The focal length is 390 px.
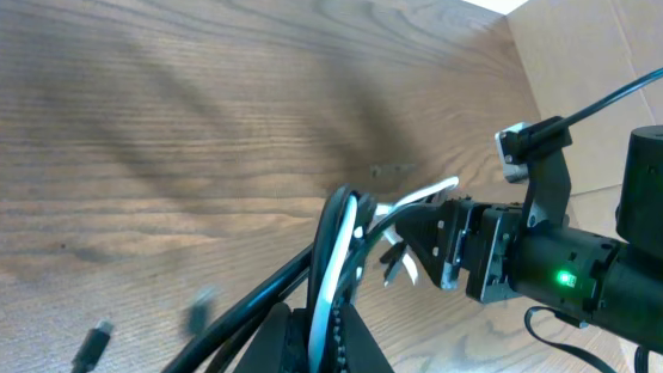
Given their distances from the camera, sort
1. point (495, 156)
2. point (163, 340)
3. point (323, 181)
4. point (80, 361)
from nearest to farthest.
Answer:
point (80, 361), point (163, 340), point (323, 181), point (495, 156)

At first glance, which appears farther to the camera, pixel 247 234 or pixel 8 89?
pixel 247 234

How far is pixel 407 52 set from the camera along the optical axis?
0.58m

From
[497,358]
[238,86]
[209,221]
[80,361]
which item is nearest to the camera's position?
[80,361]

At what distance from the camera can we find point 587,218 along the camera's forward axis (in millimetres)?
790

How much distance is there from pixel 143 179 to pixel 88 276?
81mm

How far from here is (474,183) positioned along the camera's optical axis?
598mm

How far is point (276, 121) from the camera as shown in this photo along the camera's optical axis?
397 millimetres

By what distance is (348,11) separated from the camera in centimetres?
52.0

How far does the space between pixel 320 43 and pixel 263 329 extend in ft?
1.45

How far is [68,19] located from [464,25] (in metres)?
0.64

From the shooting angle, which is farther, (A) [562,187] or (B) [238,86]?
(B) [238,86]

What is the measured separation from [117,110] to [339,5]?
0.33 meters

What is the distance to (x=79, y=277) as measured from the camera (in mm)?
256

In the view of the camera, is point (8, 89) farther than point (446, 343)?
No

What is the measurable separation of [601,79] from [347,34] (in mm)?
535

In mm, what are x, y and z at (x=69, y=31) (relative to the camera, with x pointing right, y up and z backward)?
(-206, 122, -294)

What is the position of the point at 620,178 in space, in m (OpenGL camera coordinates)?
(0.537, 0.014, -0.741)

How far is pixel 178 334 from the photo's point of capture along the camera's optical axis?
0.29 meters

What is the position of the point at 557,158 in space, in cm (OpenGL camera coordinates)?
(15.8, 2.0, -27.7)

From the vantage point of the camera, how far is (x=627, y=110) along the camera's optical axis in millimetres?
722

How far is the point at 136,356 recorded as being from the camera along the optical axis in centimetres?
26.5

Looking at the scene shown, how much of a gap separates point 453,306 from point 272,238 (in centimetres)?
26.7
